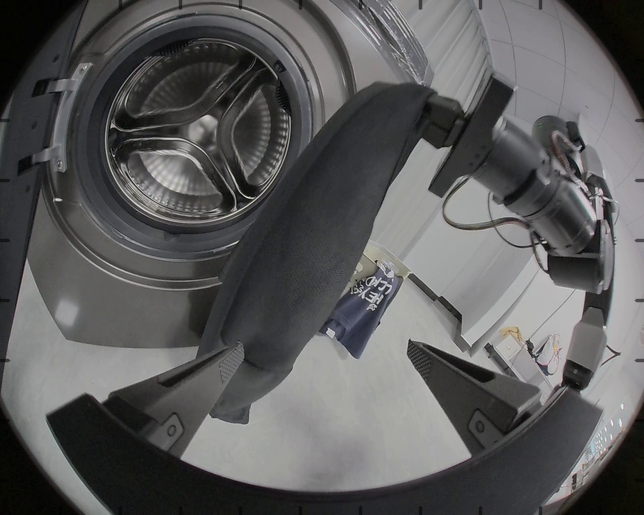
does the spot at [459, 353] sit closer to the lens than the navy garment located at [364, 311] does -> No.
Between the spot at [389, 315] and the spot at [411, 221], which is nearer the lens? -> The spot at [389, 315].
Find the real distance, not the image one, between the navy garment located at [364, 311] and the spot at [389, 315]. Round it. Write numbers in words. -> Sixty-two centimetres.
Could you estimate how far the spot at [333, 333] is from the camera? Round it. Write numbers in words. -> Fifty-eight centimetres.
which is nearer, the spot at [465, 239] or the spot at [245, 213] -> The spot at [245, 213].
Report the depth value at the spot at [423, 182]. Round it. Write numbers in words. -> One hundred thirty-eight centimetres.
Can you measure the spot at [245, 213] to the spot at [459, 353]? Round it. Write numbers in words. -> One hundred eighty centimetres.
